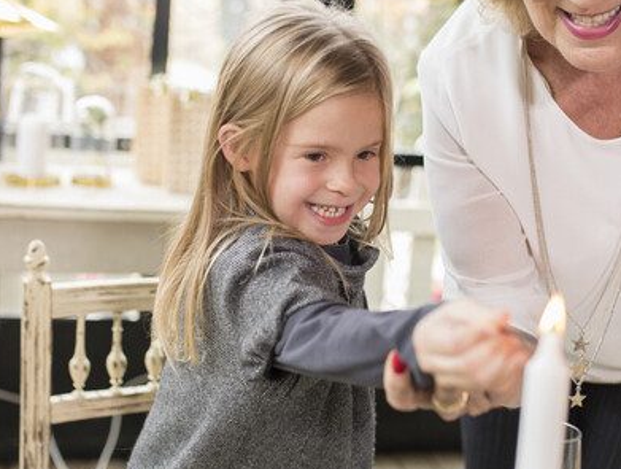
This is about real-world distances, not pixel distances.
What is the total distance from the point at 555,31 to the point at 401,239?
1710 mm

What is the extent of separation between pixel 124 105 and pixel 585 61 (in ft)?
5.91

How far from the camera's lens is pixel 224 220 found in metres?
1.38

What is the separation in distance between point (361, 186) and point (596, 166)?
392 mm

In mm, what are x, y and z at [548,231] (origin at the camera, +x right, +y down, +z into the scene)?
(357, -5, 1549)

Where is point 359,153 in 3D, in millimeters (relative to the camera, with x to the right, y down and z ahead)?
(66, -109, 1392)

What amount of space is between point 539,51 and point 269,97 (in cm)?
48

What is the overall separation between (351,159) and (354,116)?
0.06m

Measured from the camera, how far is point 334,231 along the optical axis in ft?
4.52

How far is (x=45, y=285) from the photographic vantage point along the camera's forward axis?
1.46 metres

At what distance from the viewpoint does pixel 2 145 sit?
2835 millimetres

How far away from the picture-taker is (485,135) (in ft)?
4.99

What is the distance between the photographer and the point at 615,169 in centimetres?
151

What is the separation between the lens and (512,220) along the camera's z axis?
155 cm

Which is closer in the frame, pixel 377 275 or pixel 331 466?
pixel 331 466

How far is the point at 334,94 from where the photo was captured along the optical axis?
4.42 feet

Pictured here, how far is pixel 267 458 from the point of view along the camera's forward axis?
4.41ft

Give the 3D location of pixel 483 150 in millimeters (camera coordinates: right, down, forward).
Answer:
(255, -124, 1522)

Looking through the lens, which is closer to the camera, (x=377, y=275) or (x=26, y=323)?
(x=26, y=323)

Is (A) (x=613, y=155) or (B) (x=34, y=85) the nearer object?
(A) (x=613, y=155)

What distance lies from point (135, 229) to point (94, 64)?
2.01 feet
